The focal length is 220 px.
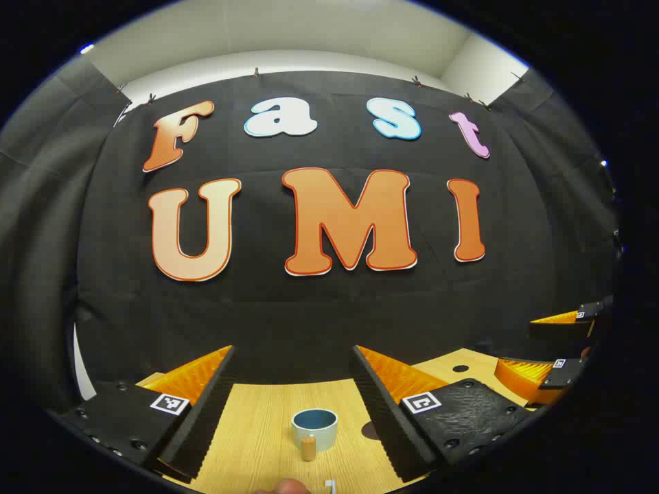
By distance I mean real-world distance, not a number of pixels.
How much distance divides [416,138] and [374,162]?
22.6 centimetres

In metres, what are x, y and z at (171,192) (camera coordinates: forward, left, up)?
(0.492, 0.444, 0.186)

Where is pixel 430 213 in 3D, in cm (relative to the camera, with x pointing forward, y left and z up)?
(61.3, -30.9, 11.4)

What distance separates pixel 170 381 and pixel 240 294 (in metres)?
0.465

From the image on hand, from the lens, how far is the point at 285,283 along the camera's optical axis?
1.729ft

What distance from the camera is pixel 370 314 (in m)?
0.558

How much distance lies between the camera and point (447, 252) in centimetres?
60.6

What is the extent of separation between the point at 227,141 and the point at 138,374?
0.941m

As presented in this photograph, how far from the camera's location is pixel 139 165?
0.475m

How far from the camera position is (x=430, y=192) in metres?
0.621

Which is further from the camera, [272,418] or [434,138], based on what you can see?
[434,138]

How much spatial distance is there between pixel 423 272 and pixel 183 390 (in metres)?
0.638

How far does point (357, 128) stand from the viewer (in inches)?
24.05

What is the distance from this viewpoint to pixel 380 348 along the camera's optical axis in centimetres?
55.6

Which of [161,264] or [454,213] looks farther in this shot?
[454,213]

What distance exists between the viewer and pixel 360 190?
0.584 meters

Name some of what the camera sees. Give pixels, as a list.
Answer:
- blue-lined round cup (314, 427)
